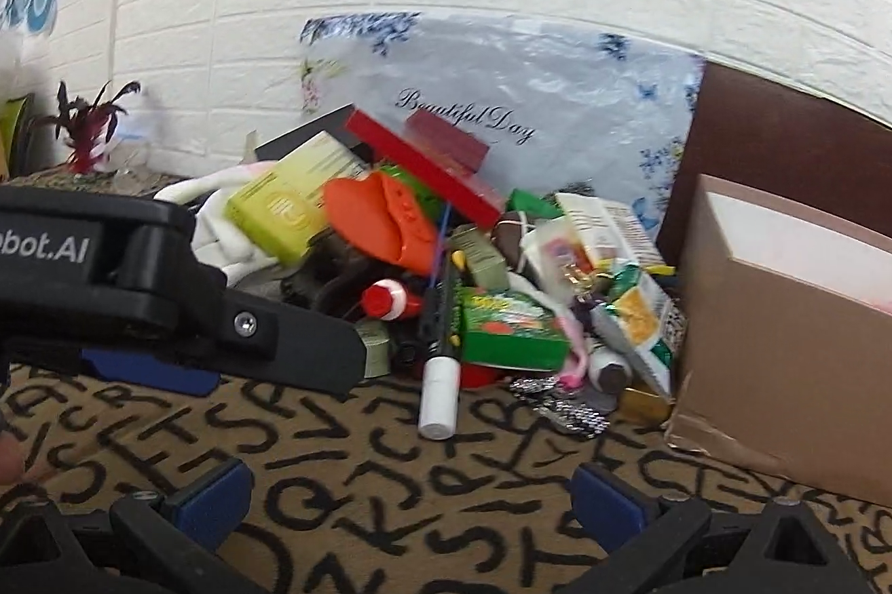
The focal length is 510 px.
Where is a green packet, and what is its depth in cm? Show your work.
Location: (508, 330)
Endpoints: (461, 324), (564, 336)
Apparent size = sqrt((564 - 461)**2 + (336 - 324)**2) = 104 px
Real size ~ 6.0 cm
Distance from the camera = focal length * real size / apparent size = 510 * 6.0 / 104 = 29.4 cm
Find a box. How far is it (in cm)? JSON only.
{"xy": [818, 364], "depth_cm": 19.4}
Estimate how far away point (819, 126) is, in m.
0.33
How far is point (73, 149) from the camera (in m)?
0.64
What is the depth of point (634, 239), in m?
0.34
